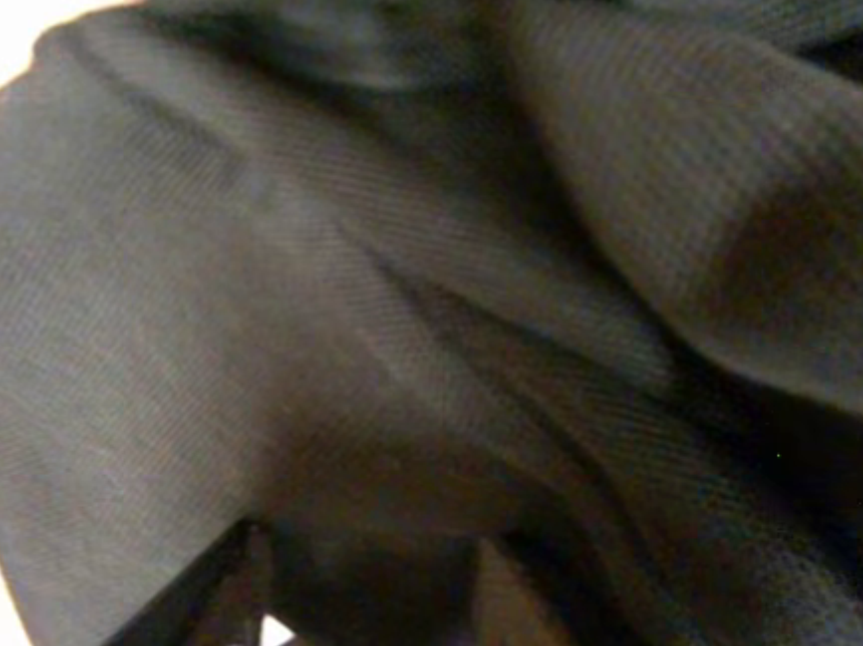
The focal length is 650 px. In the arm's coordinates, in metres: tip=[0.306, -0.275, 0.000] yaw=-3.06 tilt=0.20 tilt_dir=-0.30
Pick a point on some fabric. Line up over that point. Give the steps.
Fabric: pixel (580, 306)
Where the gripper would land: (373, 554)
Offset right in the image ≈ 0.024 m
Offset up in the image ≈ 0.041 m
Image right, in the arm's axes = (cos(yaw), sin(yaw)) = (cos(-3.06), sin(-3.06)) = (-0.997, -0.082)
Image up, in the arm's axes = (-sin(yaw), cos(yaw)) = (0.082, -0.997)
Move = offset right × image right + offset up × image up = 0.024 × (-0.997, -0.082) + 0.041 × (0.082, -0.997) = (-0.021, -0.043) m
New position = tip + move = (0.306, -0.275) + (-0.021, -0.043) = (0.285, -0.318) m
Length of the move = √((-0.021)² + (-0.043)²) = 0.048 m
Lined up to begin with (within 0.02 m)? 0.048 ≥ 0.02, so no
